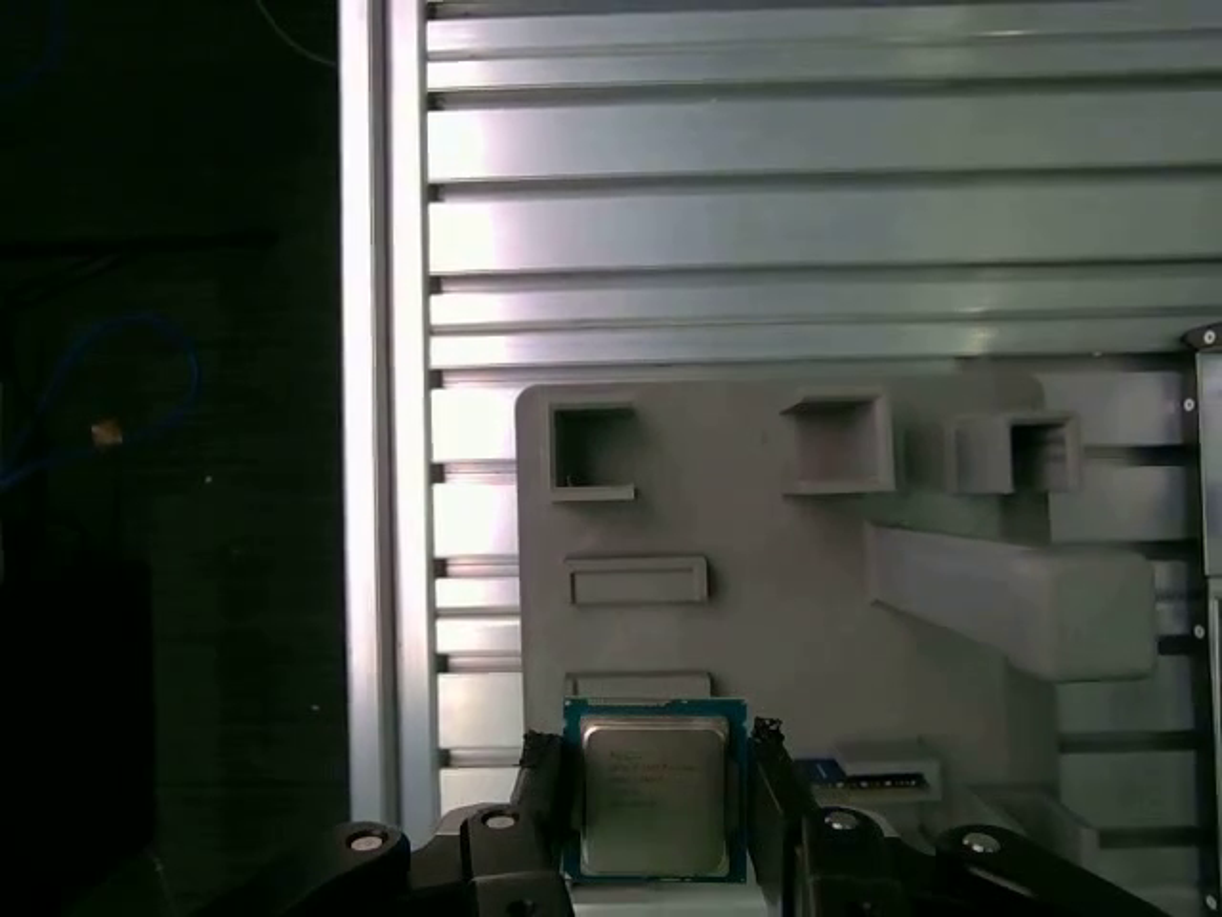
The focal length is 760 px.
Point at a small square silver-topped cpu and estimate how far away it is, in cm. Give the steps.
Location: (655, 768)
Opposite edges: (654, 717), (654, 875)
Apparent size = 875 − 717 = 158 px
Physical size ≈ 3.1 cm
Depth = focal length × physical size ÷ apparent size = 760 × 3.1 ÷ 158 = 14.9 cm
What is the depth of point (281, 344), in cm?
117.4
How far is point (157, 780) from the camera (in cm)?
115.6
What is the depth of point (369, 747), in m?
0.315
